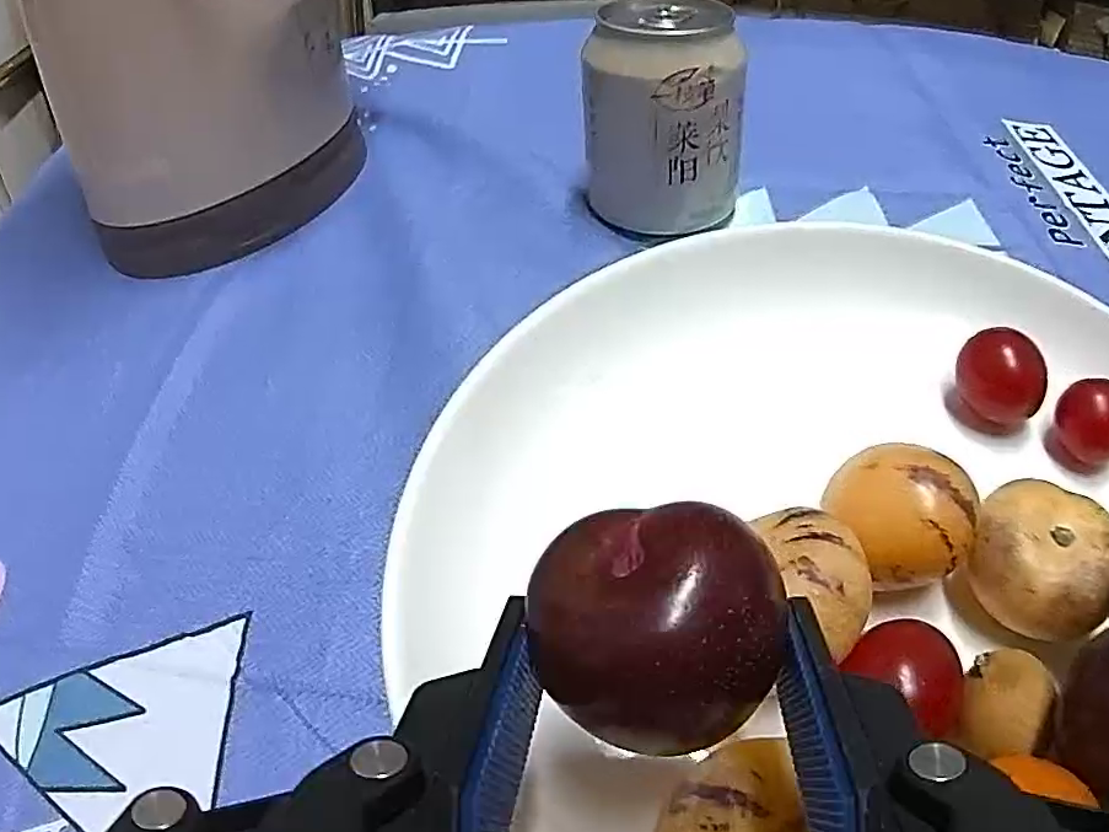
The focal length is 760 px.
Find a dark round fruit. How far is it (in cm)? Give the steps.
Position in the image: (653, 612)
Edge pixels: (529, 645), (784, 616)
Span in pixels = sqrt((784 - 529)**2 + (645 - 616)**2) = 257 px
True span ~ 3.7 cm
Depth = focal length * true span / span in pixels = 760 * 3.7 / 257 = 10.9 cm
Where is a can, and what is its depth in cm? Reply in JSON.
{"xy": [660, 58], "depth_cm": 24.9}
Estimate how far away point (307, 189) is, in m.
0.315
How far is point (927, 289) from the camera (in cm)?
24.8
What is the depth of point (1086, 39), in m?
1.042
